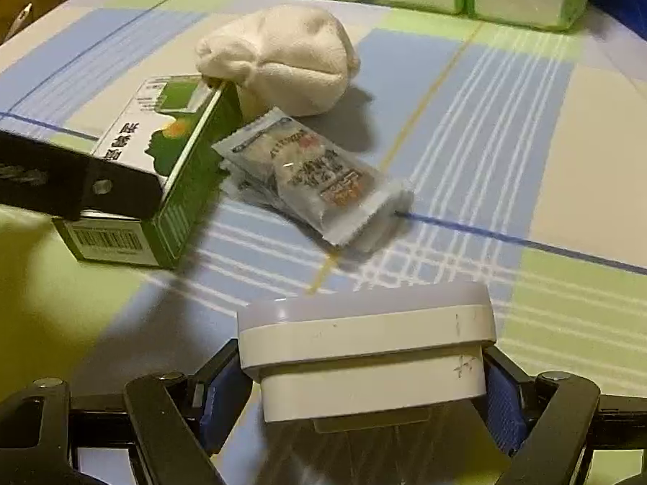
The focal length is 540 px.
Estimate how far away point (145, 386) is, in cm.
9.0
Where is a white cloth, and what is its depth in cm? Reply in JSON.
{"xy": [295, 56], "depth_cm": 24.5}
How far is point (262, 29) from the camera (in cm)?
25.6
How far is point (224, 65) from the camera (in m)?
0.256
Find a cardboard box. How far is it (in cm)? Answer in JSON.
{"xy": [166, 131], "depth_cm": 24.4}
